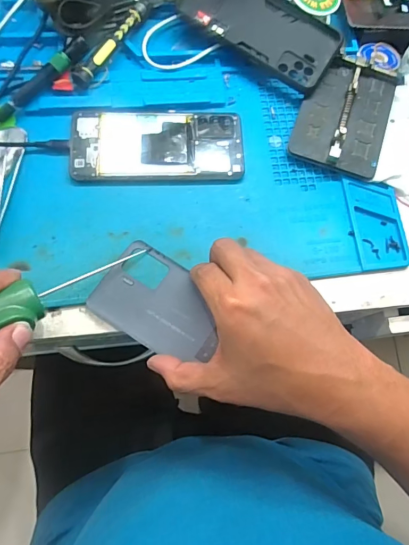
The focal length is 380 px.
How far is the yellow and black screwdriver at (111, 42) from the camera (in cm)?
36.7
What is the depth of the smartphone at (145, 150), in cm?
35.7
